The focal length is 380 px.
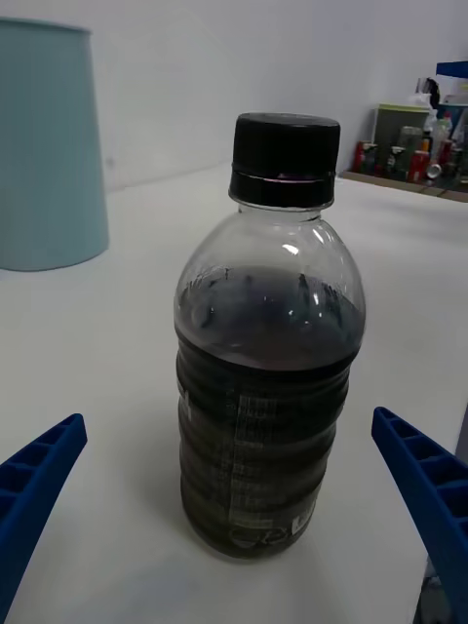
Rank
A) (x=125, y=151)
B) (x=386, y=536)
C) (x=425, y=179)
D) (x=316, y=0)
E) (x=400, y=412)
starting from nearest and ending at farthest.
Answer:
(x=386, y=536), (x=400, y=412), (x=125, y=151), (x=316, y=0), (x=425, y=179)

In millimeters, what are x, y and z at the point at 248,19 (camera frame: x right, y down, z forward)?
(32, -603, 775)

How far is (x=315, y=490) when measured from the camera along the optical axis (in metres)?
0.17

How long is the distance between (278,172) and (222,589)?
17.1 cm

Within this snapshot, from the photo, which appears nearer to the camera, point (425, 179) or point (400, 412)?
point (400, 412)

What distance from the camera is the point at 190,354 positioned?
0.13 meters

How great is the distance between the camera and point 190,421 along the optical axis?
14.7 cm

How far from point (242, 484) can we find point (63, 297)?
29.3 cm

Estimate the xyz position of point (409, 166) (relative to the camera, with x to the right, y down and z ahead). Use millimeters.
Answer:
(733, -614, 1581)

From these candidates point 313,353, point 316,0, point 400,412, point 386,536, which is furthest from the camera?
point 316,0

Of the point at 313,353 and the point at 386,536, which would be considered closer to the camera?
the point at 313,353

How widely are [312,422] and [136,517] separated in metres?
0.11

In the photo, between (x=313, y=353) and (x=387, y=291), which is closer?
(x=313, y=353)

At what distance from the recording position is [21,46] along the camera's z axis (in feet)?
1.03

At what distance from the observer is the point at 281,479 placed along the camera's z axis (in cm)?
14.5

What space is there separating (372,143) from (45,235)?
1510mm

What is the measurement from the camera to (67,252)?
419 mm

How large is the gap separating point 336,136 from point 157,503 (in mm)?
185

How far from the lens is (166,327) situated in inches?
13.21

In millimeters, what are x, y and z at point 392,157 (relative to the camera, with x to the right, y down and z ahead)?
(661, -648, 1575)

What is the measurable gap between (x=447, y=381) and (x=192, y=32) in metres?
0.72

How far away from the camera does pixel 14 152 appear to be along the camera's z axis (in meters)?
0.35

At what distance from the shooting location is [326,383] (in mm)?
124
